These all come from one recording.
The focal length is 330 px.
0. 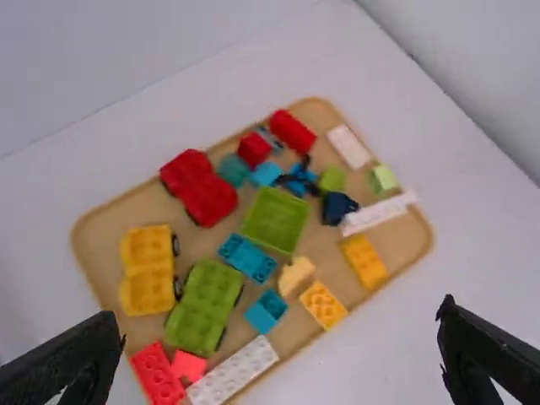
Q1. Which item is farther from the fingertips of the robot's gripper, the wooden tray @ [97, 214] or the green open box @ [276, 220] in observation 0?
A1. the wooden tray

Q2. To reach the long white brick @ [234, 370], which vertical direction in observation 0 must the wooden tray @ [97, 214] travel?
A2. down

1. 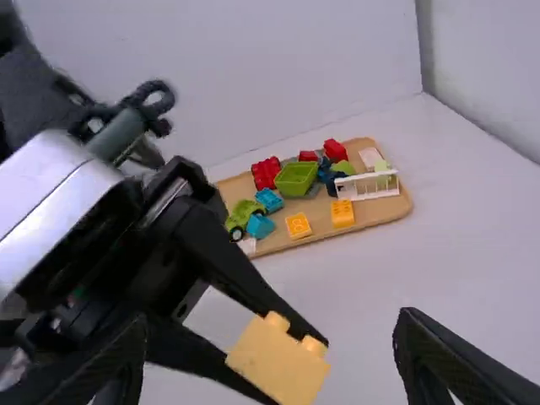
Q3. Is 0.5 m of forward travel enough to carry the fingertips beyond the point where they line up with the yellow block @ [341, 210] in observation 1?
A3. yep

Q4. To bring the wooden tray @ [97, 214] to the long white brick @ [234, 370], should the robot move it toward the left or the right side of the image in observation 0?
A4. right

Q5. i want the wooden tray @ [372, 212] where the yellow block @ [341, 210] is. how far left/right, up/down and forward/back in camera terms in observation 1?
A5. 0.047 m to the left, 0.004 m up, 0.002 m back

